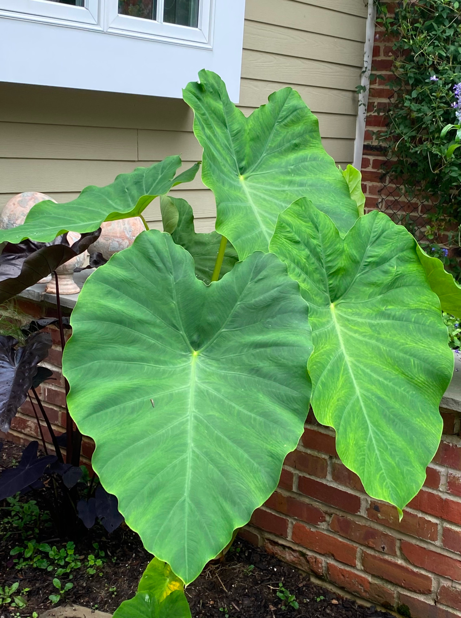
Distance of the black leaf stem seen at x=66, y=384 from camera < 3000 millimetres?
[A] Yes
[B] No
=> A
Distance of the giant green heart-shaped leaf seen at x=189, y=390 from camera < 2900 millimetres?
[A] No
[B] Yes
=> B
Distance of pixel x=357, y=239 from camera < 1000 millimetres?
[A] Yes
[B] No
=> B
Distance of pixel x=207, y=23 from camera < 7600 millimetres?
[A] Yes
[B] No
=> A
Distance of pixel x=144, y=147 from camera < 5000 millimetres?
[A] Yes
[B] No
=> A
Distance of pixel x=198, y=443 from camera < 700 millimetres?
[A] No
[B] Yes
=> A
